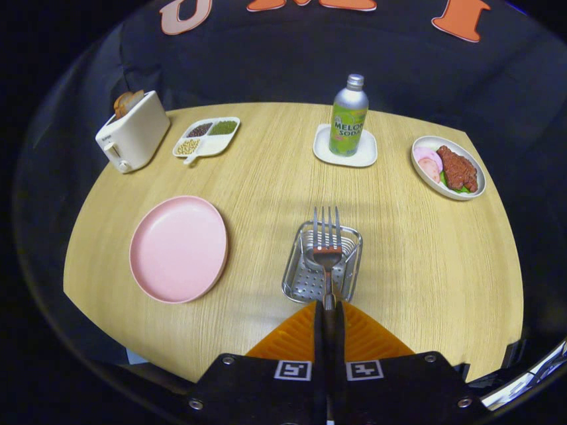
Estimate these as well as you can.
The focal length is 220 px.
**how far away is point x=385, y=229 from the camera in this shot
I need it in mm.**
335 millimeters from the camera.

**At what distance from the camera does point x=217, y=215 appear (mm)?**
359 millimeters, roughly.

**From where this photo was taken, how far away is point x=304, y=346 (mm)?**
Its depth is about 84 millimeters.

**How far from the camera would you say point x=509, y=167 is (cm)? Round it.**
Roughly 41 centimeters.

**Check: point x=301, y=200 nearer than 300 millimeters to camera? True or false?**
false

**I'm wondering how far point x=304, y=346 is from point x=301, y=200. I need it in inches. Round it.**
That's roughly 13 inches.

